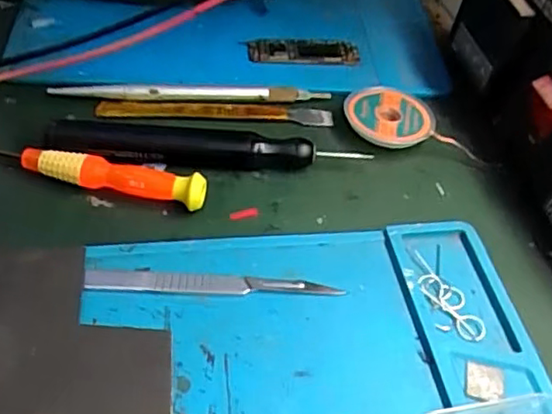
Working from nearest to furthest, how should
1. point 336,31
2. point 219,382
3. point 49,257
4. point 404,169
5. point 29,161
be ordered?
point 219,382
point 49,257
point 29,161
point 404,169
point 336,31

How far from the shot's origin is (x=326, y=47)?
349mm

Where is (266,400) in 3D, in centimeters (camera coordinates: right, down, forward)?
(-0.3, 6.8, 21.6)

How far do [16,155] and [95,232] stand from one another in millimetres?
56

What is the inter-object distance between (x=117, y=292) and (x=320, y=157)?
11.5cm

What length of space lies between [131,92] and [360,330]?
0.166 meters

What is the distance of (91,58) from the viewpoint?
294mm

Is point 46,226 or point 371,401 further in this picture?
point 46,226

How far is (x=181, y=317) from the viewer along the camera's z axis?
0.233 m

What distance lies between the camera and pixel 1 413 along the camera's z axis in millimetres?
195

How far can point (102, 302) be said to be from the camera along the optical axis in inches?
9.15

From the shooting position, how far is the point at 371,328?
0.241m

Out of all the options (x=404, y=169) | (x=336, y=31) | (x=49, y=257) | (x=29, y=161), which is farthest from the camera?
(x=336, y=31)

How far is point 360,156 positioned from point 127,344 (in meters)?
0.142

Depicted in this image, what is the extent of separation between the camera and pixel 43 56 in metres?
0.292

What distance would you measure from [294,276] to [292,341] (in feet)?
0.094

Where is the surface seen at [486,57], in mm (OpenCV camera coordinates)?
(102, -72, 302)

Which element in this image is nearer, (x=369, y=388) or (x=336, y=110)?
(x=369, y=388)

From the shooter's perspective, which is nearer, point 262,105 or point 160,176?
point 160,176

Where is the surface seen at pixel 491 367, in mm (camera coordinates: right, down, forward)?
(79, 59, 230)

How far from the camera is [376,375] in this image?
22.7cm

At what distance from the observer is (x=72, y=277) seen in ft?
0.782

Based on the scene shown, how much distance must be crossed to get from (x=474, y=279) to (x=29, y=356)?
177 millimetres
